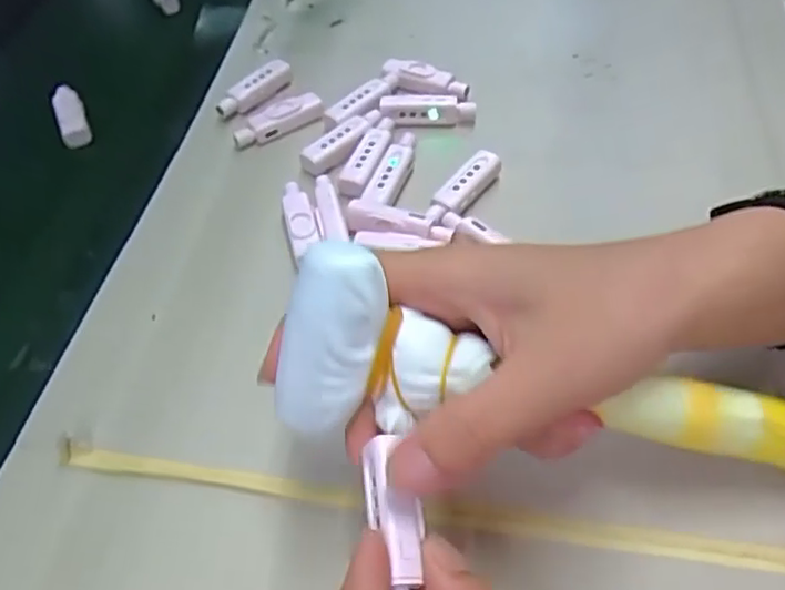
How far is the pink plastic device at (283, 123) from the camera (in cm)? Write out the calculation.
Edges: (234, 140), (321, 99)
Actual size ≈ 5.8 cm
Size in the image = sqrt((321 - 234)^2 + (140 - 99)^2) = 96 px
Focal length ≈ 700 px
Depth = focal length * actual size / size in the image = 700 * 5.8 / 96 = 42.3 cm
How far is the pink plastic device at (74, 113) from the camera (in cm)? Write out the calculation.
Edges: (62, 84), (80, 147)
Actual size ≈ 4.3 cm
Size in the image = sqrt((80 - 62)^2 + (147 - 84)^2) = 66 px
Depth = focal length * actual size / size in the image = 700 * 4.3 / 66 = 45.6 cm
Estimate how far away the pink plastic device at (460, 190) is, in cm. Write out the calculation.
Edges: (496, 154), (433, 220)
Actual size ≈ 4.8 cm
Size in the image = sqrt((496 - 433)^2 + (220 - 154)^2) = 91 px
Depth = focal length * actual size / size in the image = 700 * 4.8 / 91 = 36.9 cm
